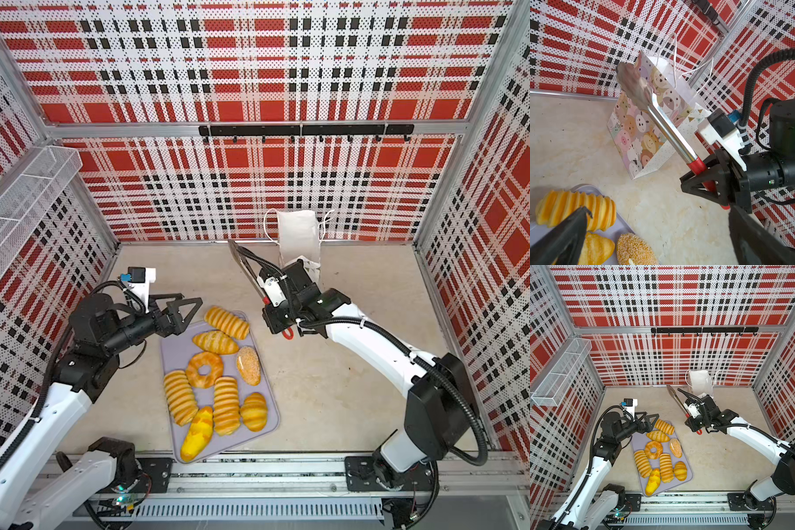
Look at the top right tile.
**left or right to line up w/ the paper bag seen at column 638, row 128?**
left

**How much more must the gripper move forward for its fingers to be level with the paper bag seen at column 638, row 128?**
315 millimetres

